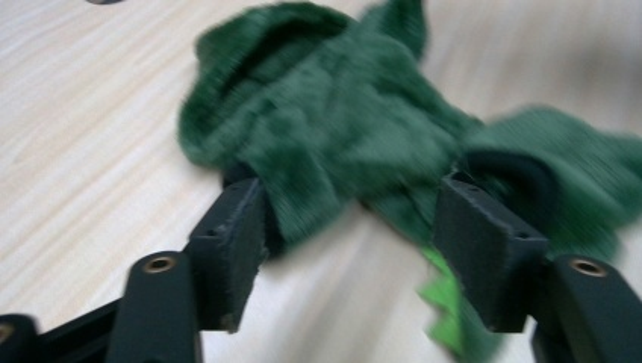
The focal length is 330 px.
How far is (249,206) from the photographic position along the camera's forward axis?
85 millimetres

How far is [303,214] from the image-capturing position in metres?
0.152

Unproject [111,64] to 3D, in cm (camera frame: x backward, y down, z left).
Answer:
(-24.4, -8.8, 15.7)

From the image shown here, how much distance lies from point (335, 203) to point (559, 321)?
0.104m

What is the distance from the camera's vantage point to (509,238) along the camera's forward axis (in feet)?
0.226

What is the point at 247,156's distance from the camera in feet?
0.501

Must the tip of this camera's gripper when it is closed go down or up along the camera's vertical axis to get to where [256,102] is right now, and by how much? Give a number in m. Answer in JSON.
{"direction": "up", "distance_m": 0.051}

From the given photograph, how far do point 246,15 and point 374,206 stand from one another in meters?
0.132

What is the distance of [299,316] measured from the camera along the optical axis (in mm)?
155

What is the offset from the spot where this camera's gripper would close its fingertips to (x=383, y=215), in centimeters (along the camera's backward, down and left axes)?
(-6.1, 1.1, -2.4)

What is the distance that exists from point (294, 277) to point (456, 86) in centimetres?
17.0

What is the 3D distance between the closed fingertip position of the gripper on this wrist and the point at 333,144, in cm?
4.9

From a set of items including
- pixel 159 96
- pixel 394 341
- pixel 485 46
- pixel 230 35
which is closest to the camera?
pixel 394 341

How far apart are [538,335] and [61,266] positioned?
0.206 m

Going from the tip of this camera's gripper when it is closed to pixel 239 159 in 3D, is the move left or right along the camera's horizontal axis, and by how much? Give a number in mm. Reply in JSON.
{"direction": "left", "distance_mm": 48}

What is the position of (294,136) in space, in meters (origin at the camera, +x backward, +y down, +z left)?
(-0.158, -0.022, 0.013)

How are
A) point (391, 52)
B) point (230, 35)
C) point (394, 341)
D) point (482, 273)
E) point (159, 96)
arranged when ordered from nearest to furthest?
point (482, 273) → point (394, 341) → point (391, 52) → point (230, 35) → point (159, 96)

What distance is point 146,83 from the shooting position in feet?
0.765

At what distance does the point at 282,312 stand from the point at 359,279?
0.041m

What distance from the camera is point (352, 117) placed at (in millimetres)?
159

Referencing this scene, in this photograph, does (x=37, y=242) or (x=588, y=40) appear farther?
(x=588, y=40)

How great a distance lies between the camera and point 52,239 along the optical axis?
17.5 cm

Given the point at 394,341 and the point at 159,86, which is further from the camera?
the point at 159,86

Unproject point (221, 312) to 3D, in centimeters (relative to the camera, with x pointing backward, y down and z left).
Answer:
(-7.3, 2.9, 2.2)

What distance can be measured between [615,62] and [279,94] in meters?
0.251

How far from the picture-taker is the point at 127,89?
23.0cm

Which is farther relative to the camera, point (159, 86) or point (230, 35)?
point (159, 86)
